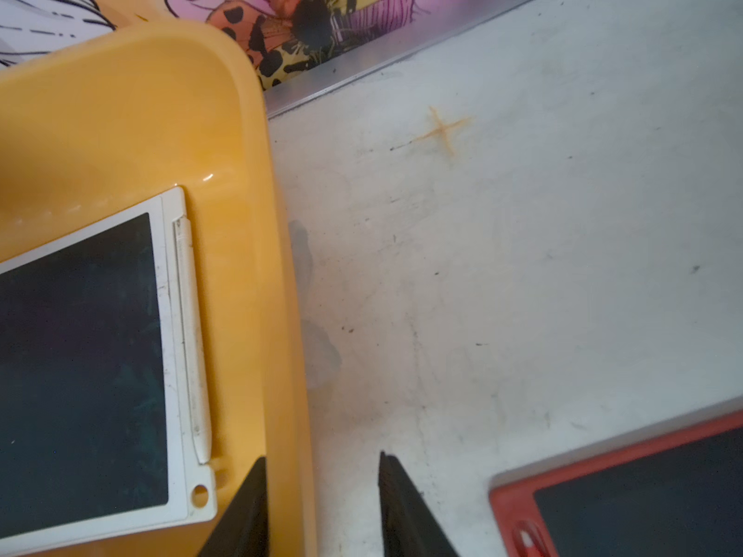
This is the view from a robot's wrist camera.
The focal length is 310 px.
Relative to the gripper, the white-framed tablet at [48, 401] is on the left.
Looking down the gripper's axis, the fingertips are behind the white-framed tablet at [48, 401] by 5.9 cm.
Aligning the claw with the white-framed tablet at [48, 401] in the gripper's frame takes 14.8 cm left and 3.4 cm down.
